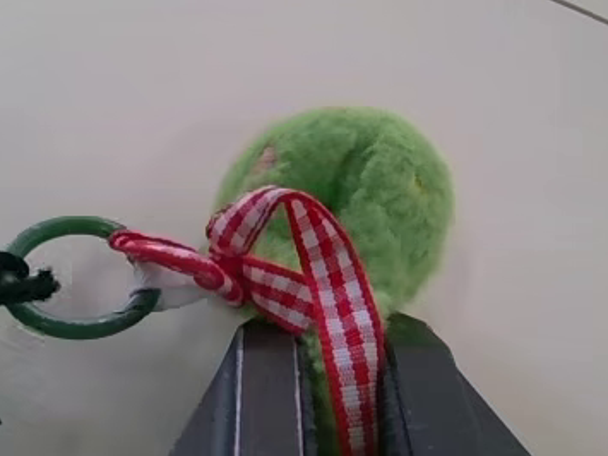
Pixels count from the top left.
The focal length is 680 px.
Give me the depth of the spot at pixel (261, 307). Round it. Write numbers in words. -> eight centimetres
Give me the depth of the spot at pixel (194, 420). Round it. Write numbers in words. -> seven centimetres
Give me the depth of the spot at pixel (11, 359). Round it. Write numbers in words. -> nine centimetres
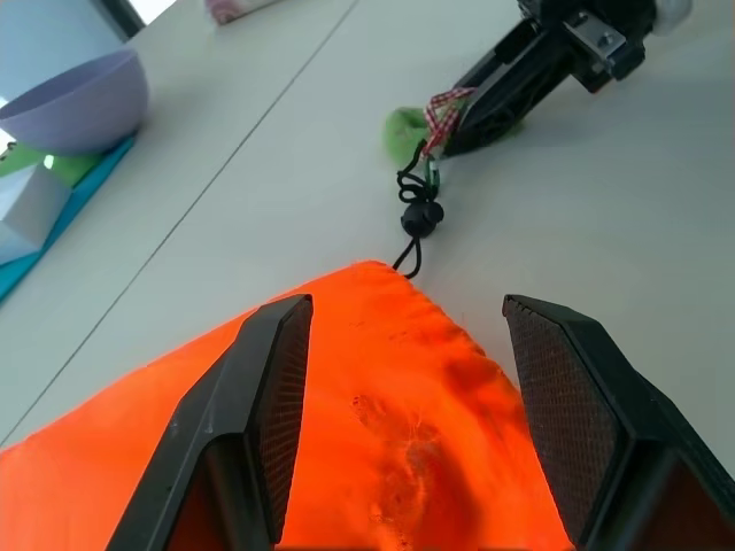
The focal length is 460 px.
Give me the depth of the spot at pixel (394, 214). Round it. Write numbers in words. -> twenty-three centimetres
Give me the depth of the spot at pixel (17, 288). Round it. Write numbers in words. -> thirty-four centimetres
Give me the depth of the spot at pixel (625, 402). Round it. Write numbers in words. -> six centimetres
